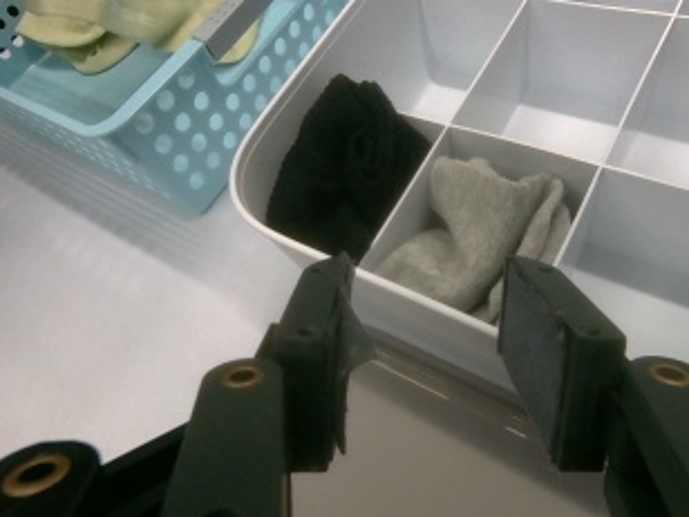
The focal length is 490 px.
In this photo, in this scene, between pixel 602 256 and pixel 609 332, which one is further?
pixel 602 256

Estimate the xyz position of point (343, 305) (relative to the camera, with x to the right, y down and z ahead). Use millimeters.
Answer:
(0, 8, 88)

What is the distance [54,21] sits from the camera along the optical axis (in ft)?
1.351

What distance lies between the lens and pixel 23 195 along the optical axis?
354 millimetres

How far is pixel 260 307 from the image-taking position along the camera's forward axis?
248 millimetres

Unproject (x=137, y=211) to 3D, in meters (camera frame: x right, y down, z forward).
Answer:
(-0.127, -0.029, 0.310)

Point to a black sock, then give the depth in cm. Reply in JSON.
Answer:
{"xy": [341, 162], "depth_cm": 19.8}

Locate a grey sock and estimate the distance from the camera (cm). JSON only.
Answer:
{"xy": [479, 229], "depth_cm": 16.2}

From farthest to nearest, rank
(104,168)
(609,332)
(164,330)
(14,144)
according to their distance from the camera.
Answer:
(14,144) → (104,168) → (164,330) → (609,332)

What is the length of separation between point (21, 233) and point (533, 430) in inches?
13.15

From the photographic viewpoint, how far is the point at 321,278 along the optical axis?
0.307 ft

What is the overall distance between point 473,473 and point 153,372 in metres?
0.163

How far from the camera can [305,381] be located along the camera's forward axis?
2.92 inches

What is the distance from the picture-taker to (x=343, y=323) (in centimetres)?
8.7

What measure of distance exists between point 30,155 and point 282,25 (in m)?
0.225

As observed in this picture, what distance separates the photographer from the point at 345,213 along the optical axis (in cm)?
19.3

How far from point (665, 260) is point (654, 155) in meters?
0.061

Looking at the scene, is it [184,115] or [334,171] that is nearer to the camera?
[334,171]

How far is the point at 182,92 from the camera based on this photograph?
242 mm
